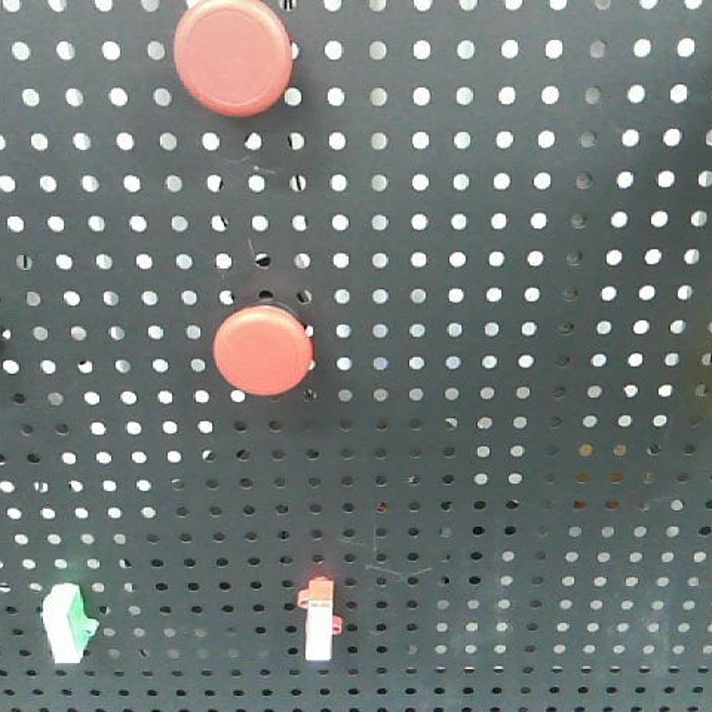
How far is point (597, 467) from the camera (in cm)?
34.4
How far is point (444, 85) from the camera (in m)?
0.268
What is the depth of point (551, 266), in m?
0.297
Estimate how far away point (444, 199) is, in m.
0.285
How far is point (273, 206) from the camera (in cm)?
28.4
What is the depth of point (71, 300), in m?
0.303
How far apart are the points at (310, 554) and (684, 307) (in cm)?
20.9
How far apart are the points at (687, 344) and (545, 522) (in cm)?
10.9
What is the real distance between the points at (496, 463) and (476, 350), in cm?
6.0
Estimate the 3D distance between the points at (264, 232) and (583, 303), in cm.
13.4
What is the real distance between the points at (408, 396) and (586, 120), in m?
0.134
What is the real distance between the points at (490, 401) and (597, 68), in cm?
14.1
